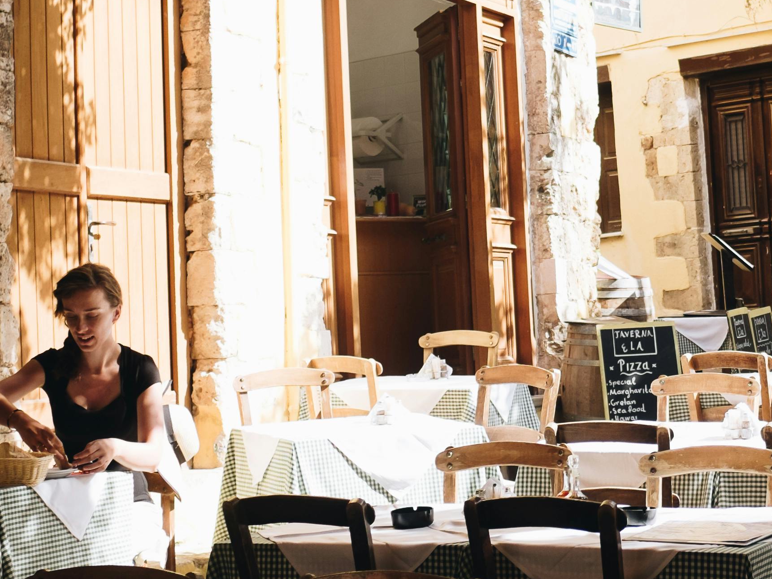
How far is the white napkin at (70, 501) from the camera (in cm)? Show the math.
Edge pixels: (33, 487), (104, 487)
Actual size ≈ 20.3 cm
Size in the image = 104 - 33 = 71 px
Focal length ≈ 1600 px
Distance = focal length × actual size / size in the image = 1600 × 20.3 / 71 = 457.5 cm
